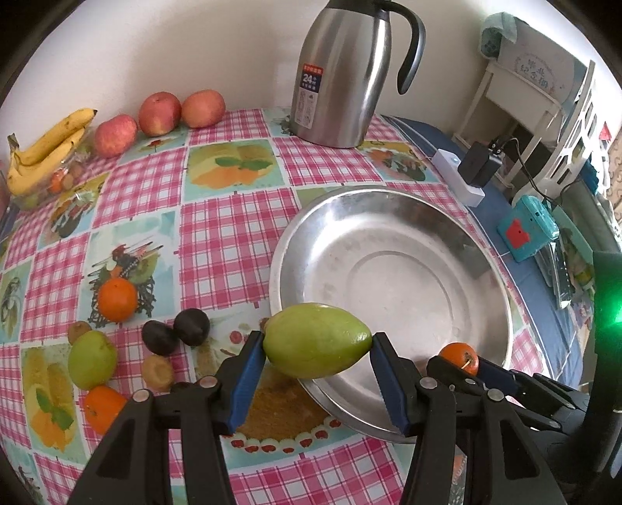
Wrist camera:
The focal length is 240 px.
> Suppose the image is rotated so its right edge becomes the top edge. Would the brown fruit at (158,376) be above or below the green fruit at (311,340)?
below
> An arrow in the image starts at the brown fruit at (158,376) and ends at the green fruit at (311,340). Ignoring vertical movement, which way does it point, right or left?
right
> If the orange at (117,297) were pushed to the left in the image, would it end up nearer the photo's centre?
no
